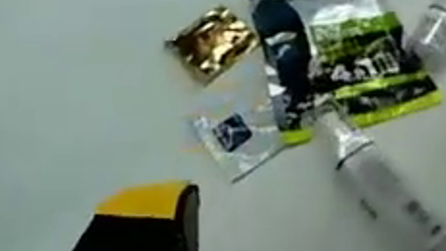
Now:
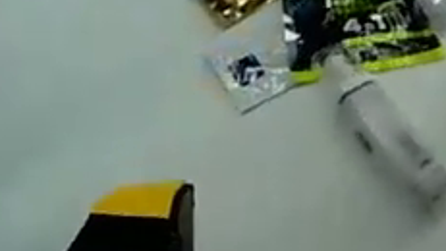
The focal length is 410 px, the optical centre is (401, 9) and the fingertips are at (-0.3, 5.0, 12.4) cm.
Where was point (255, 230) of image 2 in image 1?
out of view
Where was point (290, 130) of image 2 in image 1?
[285, 198]
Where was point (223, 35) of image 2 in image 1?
[203, 92]
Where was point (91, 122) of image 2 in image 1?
[76, 196]
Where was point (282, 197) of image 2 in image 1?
out of view
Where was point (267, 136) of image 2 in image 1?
[261, 205]
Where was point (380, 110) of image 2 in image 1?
[382, 174]
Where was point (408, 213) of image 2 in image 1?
out of view
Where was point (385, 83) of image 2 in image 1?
[382, 140]
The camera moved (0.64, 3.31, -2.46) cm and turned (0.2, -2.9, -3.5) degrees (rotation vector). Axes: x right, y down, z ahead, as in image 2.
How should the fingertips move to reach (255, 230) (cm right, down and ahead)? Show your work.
Same point in image 1: out of view, so can't triangulate
Estimated depth ≈ 20.2 cm
Right of the camera ≈ -8.4 cm
Down from the camera ≈ 12.8 cm
Offset = (right, down, depth) − fingertips = (-8.4, 12.8, 20.2) − (-0.3, 5.0, 12.4) = (-8.1, 7.8, 7.8) cm
Between the fingers? no
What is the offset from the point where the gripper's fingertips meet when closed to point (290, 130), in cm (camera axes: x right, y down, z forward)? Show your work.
Same point in image 1: (285, 198)
Lens distortion: too large to triangulate
Estimated depth ≈ 25.5 cm
Right of the camera ≈ -7.3 cm
Down from the camera ≈ 7.9 cm
Offset = (right, down, depth) − fingertips = (-7.3, 7.9, 25.5) − (-0.3, 5.0, 12.4) = (-7.0, 2.9, 13.1) cm
Between the fingers? no
